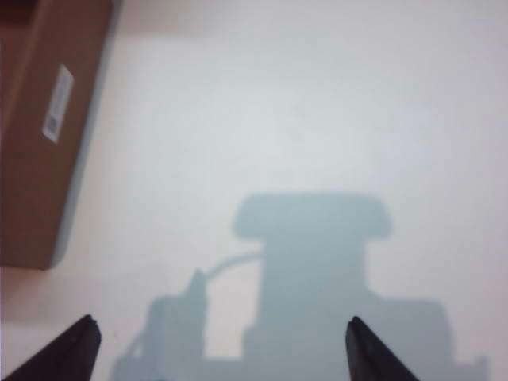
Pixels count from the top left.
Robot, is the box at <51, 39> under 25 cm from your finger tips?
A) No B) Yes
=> B
